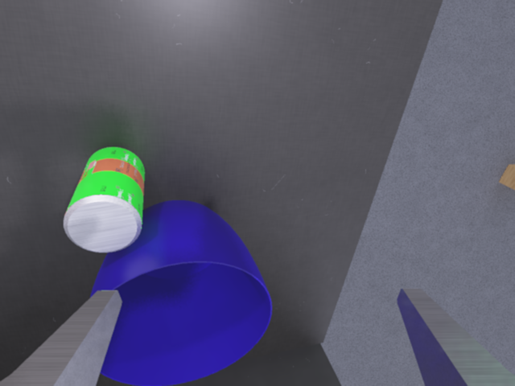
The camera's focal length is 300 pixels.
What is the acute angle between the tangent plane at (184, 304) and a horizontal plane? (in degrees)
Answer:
75°
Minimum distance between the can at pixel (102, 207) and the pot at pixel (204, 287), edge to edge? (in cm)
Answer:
0.8 cm
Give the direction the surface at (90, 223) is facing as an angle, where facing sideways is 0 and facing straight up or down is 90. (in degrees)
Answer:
90°
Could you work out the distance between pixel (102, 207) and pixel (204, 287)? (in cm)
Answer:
26.0 cm
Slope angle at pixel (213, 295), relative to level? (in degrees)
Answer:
77°
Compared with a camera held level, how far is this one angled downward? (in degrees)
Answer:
55°
